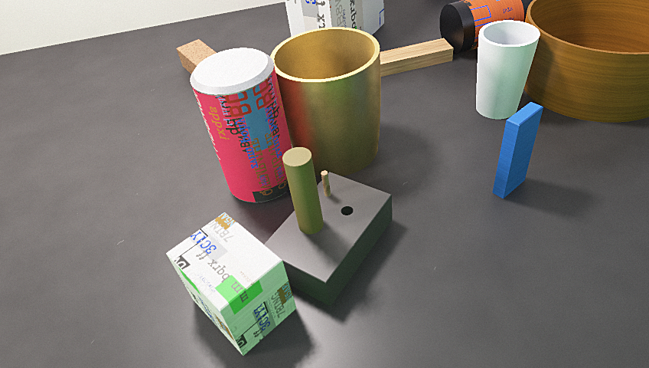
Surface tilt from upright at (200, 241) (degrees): 90
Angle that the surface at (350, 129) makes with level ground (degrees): 87
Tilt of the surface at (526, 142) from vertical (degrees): 0
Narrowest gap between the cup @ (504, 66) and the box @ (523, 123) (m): 0.077
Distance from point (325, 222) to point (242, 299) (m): 0.095
